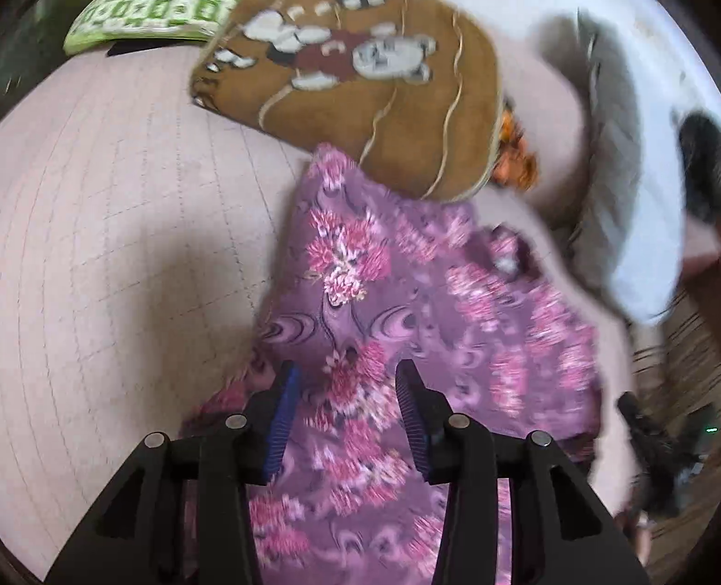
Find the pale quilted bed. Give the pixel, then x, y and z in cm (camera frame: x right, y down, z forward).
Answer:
(107,268), at (-16.8, -1.6, 13.3)

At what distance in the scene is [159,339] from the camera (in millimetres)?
136

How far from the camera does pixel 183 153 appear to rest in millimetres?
189

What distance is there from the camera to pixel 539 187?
1.126ft

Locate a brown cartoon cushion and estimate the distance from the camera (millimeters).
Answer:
(361,84), 212 millimeters

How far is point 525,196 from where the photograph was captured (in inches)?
14.05

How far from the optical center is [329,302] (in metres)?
0.164

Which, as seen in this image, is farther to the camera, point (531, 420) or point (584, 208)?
point (584, 208)

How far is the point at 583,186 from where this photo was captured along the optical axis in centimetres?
31.9

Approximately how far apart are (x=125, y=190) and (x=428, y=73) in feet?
0.965

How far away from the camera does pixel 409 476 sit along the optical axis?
0.153 meters

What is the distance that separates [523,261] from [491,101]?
7.01 inches

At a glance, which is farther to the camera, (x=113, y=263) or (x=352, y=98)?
(x=352, y=98)

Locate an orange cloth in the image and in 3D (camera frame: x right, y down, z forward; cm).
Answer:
(514, 158), at (20.1, -17.4, 30.2)

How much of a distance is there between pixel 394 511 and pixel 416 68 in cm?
36.9

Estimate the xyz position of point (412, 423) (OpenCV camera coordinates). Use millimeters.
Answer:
(18, 44, 88)

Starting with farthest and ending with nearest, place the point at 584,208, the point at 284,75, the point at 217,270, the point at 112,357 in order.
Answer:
the point at 584,208
the point at 284,75
the point at 217,270
the point at 112,357

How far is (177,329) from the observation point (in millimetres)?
143

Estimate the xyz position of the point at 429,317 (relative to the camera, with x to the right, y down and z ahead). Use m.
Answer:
(0.048, 0.017, 0.194)

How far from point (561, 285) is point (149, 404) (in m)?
0.449
